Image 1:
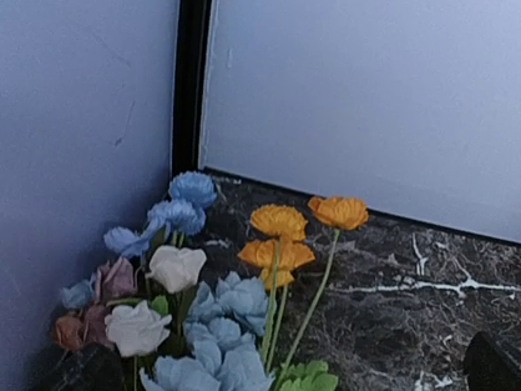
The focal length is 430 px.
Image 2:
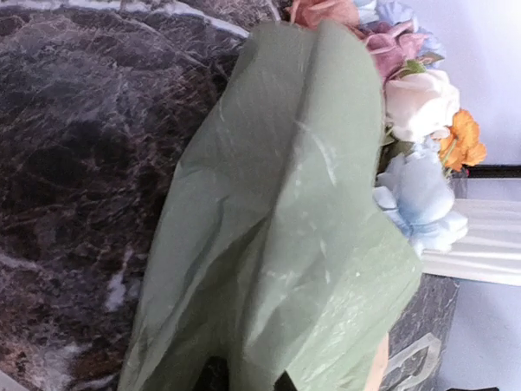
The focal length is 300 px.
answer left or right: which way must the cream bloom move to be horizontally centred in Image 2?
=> Left.
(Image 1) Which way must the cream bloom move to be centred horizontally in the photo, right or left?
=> Right.
